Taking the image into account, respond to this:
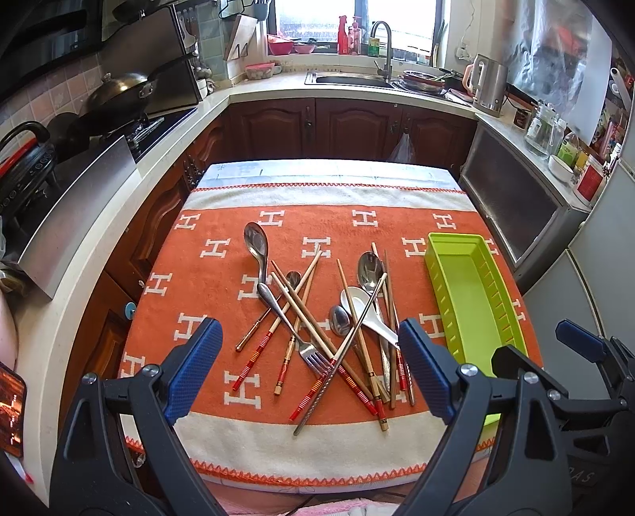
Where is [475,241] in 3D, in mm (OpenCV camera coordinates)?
(297, -14, 368)

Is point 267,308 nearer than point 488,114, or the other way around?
point 267,308

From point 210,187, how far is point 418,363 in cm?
54.6

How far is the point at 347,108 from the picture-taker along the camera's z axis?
869 millimetres

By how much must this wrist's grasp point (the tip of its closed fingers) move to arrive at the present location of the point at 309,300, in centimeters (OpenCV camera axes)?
(-0.1, 3.6, 21.0)

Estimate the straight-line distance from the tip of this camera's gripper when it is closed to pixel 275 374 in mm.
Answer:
188

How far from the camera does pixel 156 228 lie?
19.32 inches

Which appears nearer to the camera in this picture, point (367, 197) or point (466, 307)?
point (466, 307)

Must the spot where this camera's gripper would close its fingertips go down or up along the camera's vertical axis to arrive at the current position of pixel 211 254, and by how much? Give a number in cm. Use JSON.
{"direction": "up", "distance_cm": 2.8}

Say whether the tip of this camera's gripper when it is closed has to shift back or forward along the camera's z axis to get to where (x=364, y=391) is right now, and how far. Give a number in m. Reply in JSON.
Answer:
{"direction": "forward", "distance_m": 0.119}

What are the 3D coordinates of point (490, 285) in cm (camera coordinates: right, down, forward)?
(29.9, 5.9, 32.2)

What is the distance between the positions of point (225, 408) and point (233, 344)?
0.289 ft

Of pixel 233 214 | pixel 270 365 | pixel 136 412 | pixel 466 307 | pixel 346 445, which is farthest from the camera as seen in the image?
pixel 233 214

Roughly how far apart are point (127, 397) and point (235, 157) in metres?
1.099

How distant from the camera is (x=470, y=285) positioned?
1.131 feet

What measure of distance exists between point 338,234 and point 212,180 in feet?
1.133

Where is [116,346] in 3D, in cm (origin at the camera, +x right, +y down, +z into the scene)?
(-36.9, 18.3, 32.6)

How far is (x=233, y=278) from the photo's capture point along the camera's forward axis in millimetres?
363

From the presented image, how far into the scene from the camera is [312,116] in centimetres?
89.4

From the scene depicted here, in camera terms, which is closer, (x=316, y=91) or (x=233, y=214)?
(x=233, y=214)

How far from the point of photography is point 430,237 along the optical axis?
35.6 centimetres

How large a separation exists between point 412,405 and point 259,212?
0.411 metres

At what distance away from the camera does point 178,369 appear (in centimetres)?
7.3

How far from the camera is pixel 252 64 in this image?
3.326 feet

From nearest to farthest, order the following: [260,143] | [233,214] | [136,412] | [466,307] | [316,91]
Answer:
[136,412]
[466,307]
[233,214]
[316,91]
[260,143]

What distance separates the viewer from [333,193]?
0.499 m

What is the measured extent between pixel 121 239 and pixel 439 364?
0.500 m
